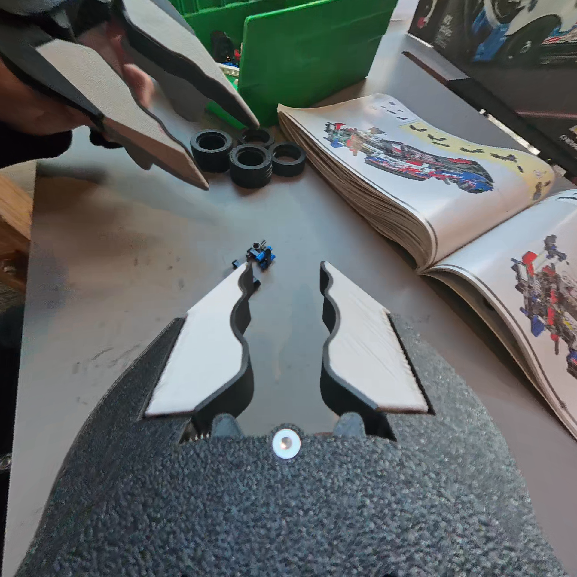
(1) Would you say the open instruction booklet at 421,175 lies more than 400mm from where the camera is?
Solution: no
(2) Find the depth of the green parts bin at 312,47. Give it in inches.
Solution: 10.6in
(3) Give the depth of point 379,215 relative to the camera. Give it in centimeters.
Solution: 22.3cm
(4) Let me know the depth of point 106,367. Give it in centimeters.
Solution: 16.0cm
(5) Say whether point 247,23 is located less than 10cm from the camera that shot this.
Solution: no
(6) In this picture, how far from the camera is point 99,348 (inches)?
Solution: 6.5in
